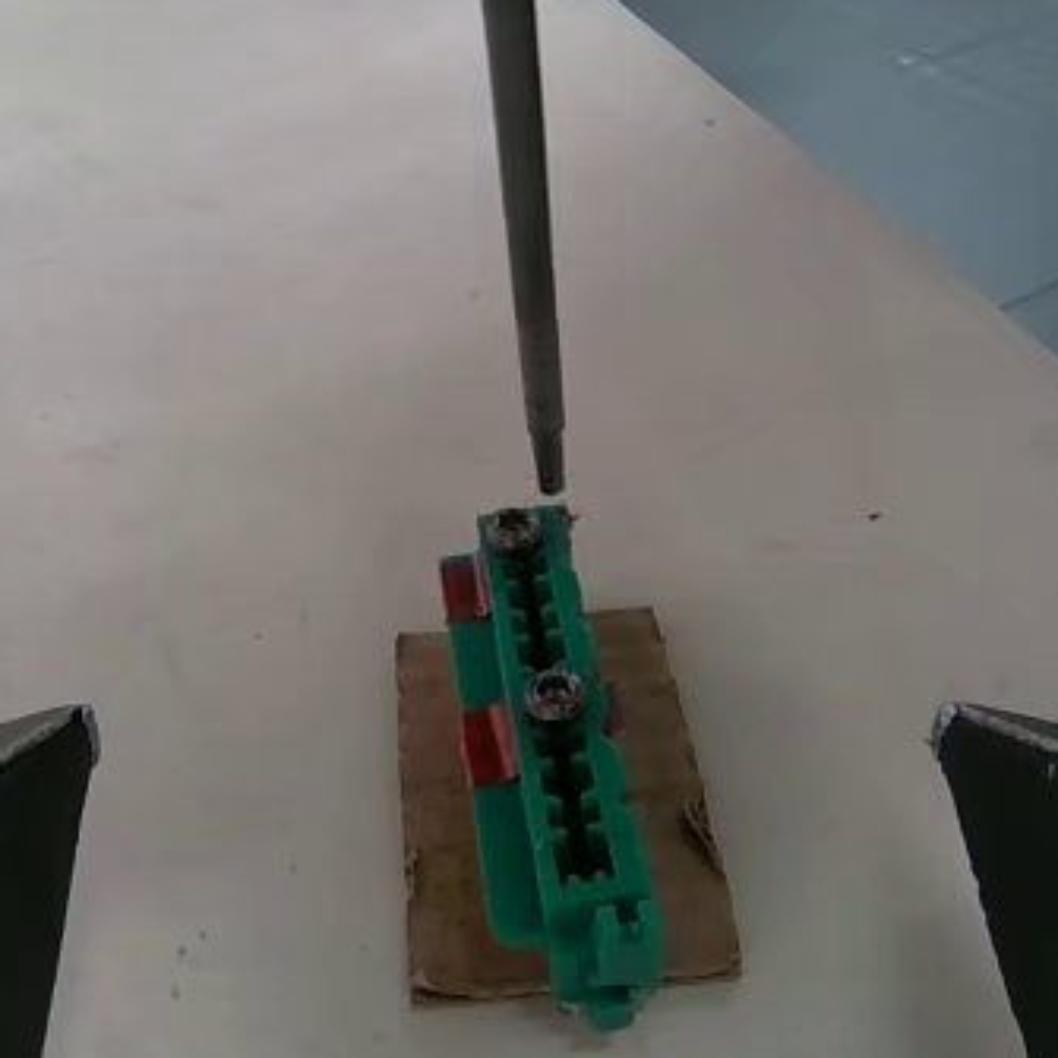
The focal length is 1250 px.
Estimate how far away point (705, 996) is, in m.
0.10
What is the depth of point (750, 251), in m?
0.17
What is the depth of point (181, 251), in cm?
18.4
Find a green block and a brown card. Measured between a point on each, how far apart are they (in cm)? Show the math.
Green block: at (566, 879), depth: about 9.7 cm
Brown card: at (456, 958), depth: about 10.5 cm
Offset in the image plane: about 1.2 cm
Depth offset = 10.5 - 9.7 = 0.8 cm
Straight-line distance = sqrt(offset in the image plane^2 + depth offset^2) = sqrt(1.2^2 + 0.8^2) = 1.4 cm
